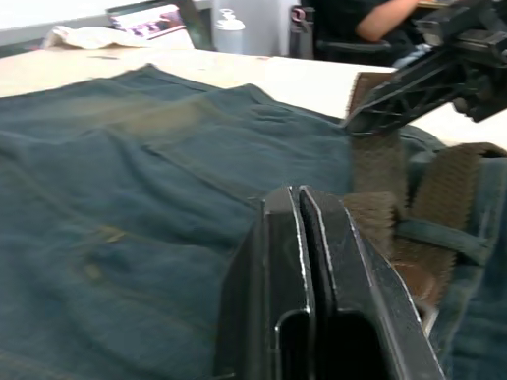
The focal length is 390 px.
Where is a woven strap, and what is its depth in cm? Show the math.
Location: (445, 194)
Edge pixels: (354, 173), (466, 227)
Span in pixels = √((466 − 354)² + (227 − 173)²) = 124 px
Actual span ≈ 6.7 cm
Depth = focal length × actual span ÷ span in pixels = 390 × 6.7 ÷ 124 = 21.1 cm
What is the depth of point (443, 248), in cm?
18.5
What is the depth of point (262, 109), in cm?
38.7
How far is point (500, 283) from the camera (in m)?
0.175
